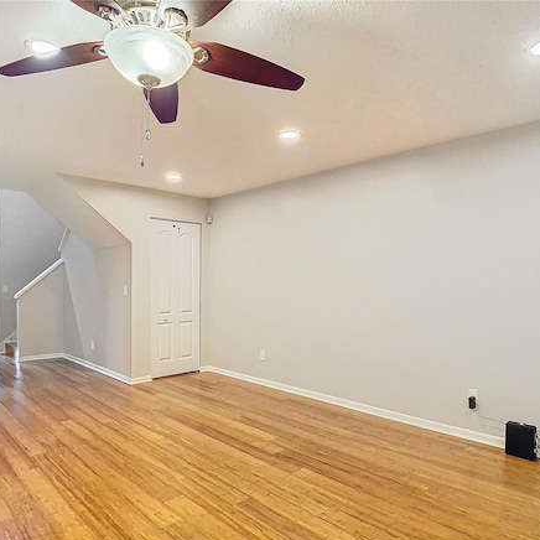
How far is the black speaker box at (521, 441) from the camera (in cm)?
304.1
